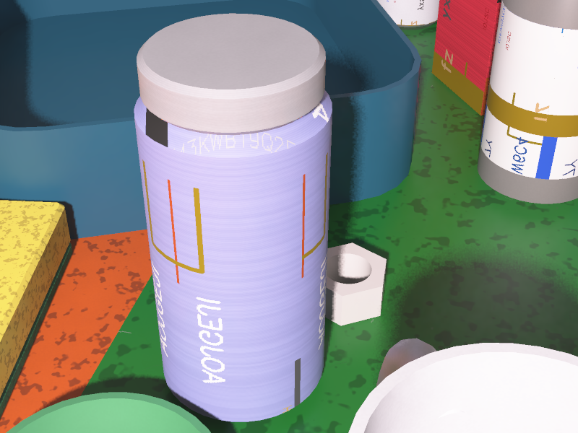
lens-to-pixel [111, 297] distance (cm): 39.2
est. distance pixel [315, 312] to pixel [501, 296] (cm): 11.5
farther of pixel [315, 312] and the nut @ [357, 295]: nut @ [357, 295]
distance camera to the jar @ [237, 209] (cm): 27.0
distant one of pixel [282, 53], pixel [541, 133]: pixel [541, 133]
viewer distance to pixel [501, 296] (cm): 39.2
